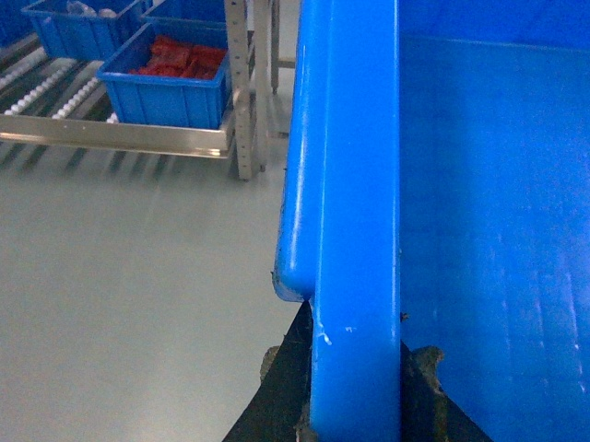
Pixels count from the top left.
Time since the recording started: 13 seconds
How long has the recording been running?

13 seconds

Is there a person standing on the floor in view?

No.

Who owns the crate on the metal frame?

Can't tell from the photo.

please estimate depth for the smaller blue box at (166, 87)
Give it in mm. Digits only.

1036

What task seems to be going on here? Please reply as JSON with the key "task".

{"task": "handling a glossy blue item with a gripper, perhaps moving it to or from a container"}

